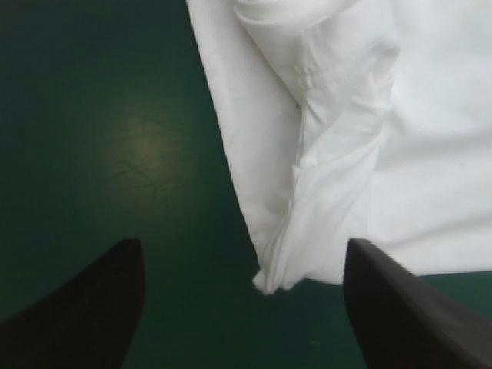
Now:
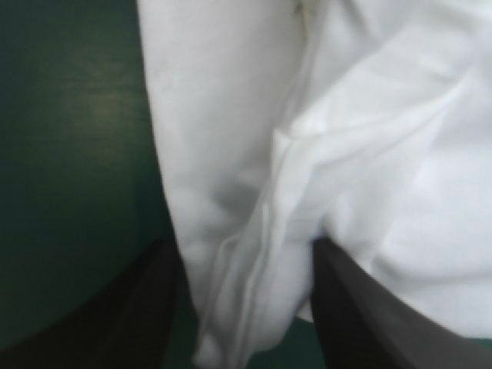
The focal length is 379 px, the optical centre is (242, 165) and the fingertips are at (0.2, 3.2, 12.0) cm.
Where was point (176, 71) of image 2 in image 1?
[239, 143]
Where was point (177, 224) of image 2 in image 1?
[248, 224]
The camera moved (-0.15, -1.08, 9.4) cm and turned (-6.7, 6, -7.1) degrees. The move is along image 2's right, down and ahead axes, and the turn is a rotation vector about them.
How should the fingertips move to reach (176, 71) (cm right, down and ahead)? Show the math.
In image 1: (239, 143)
Lens distortion: small
Corrected for the turn = (239, 143) rotated by (6.7, -6, 7.1) degrees = (204, 95)
Shift in x = 204 - 176 = 28 px
Pixels from centre = 204 - 242 = -38 px
Depth = (focal length × move right - pixels from centre × move ahead) / shift = (379 × (-0.15) - (-38) × 9.4) / 28 = (-56.85 - (-357.2)) / 28 = 300.35 / 28 = 10.7 cm
Right of the camera = (x - centre x) × depth / focal length = (176 - 242) × 10.7 / 379 = -1.9 cm
Down from the camera = (y - centre y) × depth / focal length = (71 - 165) × 10.7 / 379 = -2.7 cm
From the fingertips = (right, down, depth) - fingertips = (-1.9, -2.7, 10.7) - (0.2, 3.2, 12.0) = (-2.1, -5.9, -1.3) cm
If I closed now, would that point be between the fingertips? no
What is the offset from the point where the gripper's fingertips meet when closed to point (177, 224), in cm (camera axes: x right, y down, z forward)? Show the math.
In image 1: (248, 224)
Lens distortion: small
Corrected for the turn = (248, 224) rotated by (6.7, -6, 7.1) degrees = (204, 177)
Shift in y = 177 - 224 = -47 px
Pixels from centre = 177 - 165 = 12 px
Depth = (focal length × move down - pixels from centre × move ahead) / shift = (379 × (-1.08) - 12 × 9.4) / (-47) = (-409.32 - 112.8) / (-47) = -522.12 / (-47) = 11.1 cm
Right of the camera = (x - centre x) × depth / focal length = (177 - 242) × 11.1 / 379 = -1.9 cm
Down from the camera = (y - centre y) × depth / focal length = (224 - 165) × 11.1 / 379 = 1.7 cm
From the fingertips = (right, down, depth) - fingertips = (-1.9, 1.7, 11.1) - (0.2, 3.2, 12.0) = (-2.1, -1.5, -0.9) cm
If I closed now, would that point be between the fingertips? maybe
